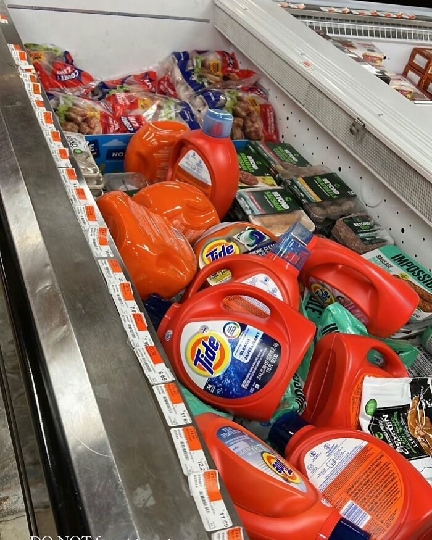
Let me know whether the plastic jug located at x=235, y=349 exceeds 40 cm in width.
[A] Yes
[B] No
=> B
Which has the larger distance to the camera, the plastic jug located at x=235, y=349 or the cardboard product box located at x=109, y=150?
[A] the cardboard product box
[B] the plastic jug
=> A
